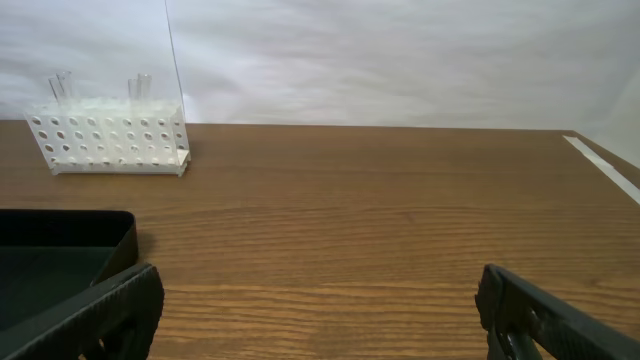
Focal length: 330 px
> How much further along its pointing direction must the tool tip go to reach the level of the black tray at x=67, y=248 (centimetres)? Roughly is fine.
18 centimetres
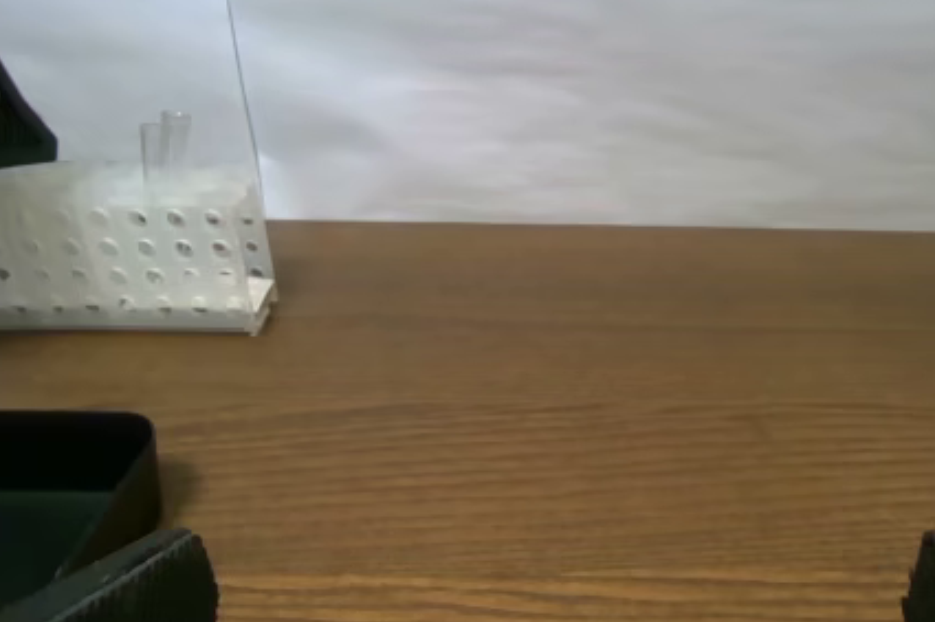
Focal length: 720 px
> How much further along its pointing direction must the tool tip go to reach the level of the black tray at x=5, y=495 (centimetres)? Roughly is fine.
18 centimetres
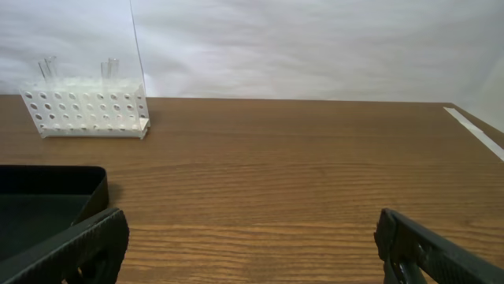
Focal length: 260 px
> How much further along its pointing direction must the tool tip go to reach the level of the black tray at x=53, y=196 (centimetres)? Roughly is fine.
18 centimetres
